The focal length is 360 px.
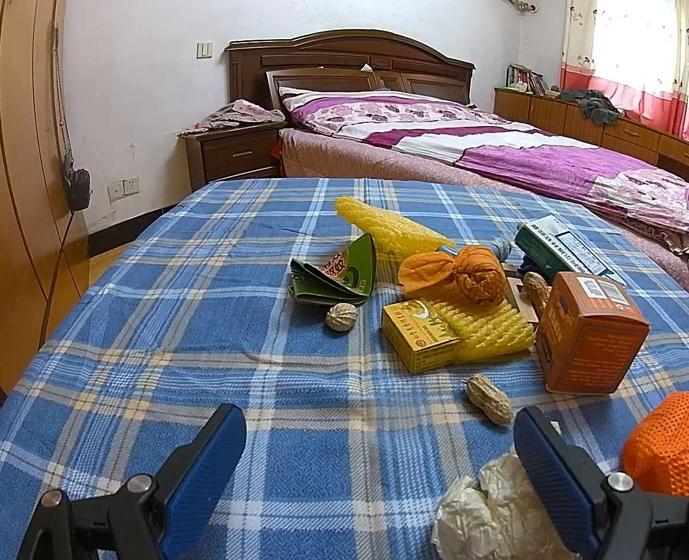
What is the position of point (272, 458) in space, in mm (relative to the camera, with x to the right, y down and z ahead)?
(-32, 73, 134)

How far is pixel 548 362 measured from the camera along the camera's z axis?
164 mm

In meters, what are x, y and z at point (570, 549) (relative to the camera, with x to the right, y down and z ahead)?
(0.050, 0.061, 0.052)

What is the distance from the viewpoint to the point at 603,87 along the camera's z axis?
2355mm

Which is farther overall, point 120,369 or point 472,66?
point 472,66

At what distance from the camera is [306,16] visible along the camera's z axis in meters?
1.757

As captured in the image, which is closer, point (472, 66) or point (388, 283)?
point (388, 283)

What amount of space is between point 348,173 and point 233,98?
0.974 meters

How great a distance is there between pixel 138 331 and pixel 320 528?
0.169m

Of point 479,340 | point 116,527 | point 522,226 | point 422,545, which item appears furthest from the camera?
point 522,226

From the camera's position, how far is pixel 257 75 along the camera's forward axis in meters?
1.758

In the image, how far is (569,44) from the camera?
93.81 inches

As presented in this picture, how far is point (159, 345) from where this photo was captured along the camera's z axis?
194 millimetres

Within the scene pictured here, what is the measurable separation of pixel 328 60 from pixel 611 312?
2299 mm

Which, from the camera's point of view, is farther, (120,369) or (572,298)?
(120,369)

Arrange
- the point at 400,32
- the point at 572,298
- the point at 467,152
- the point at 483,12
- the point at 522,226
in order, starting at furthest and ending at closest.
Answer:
the point at 483,12
the point at 400,32
the point at 467,152
the point at 522,226
the point at 572,298

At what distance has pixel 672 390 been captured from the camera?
144 mm

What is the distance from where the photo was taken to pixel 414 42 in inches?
86.92

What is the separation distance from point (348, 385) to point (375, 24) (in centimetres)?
262.2

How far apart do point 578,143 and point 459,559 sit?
2.363 m

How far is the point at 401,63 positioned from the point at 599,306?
2.654 metres

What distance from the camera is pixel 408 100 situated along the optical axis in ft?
6.887

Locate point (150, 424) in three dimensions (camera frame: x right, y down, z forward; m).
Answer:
(-0.095, 0.066, 0.144)
